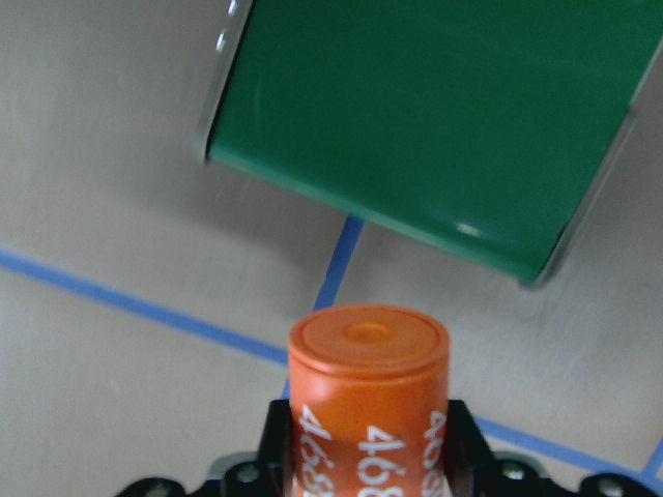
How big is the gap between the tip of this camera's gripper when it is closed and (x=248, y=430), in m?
0.162

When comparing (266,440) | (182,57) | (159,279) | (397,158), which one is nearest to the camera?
(266,440)

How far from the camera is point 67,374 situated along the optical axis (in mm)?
288

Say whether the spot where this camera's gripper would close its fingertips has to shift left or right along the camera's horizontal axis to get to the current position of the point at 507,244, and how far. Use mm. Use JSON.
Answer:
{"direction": "right", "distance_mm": 60}

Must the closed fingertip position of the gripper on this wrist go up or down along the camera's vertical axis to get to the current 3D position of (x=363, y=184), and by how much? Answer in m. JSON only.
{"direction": "up", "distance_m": 0.084}

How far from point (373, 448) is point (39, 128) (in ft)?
0.794

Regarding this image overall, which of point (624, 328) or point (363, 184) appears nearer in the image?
point (363, 184)

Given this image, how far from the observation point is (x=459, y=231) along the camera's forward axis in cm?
20.1

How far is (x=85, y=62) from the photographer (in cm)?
24.9

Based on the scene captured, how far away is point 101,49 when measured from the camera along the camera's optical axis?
0.248 meters

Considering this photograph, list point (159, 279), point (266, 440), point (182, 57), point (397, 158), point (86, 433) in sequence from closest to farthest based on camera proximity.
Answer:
point (266, 440), point (397, 158), point (182, 57), point (159, 279), point (86, 433)

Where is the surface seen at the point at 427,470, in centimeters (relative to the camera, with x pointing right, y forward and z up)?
(2.6, 13.7, -6.4)

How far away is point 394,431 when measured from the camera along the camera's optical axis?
0.128m

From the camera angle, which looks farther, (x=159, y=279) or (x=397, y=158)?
(x=159, y=279)

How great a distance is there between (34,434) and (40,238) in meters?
0.126

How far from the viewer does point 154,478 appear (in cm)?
10.4

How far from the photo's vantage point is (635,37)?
0.183 metres

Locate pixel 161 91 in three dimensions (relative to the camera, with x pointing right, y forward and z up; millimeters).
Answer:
(-92, 253, 83)

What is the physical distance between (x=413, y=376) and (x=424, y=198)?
0.294 ft

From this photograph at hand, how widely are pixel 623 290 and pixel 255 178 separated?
224mm

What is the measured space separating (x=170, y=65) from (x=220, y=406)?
0.650 feet

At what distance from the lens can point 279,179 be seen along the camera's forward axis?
0.197 meters

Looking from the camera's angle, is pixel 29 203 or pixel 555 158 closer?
pixel 555 158

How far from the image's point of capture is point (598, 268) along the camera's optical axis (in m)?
0.279

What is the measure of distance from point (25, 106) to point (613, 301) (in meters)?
0.348

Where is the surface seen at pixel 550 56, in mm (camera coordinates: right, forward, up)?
(83, 185, 74)

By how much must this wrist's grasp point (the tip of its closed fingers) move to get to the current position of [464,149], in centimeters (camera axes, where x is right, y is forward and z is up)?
(4.0, 3.2, 9.8)
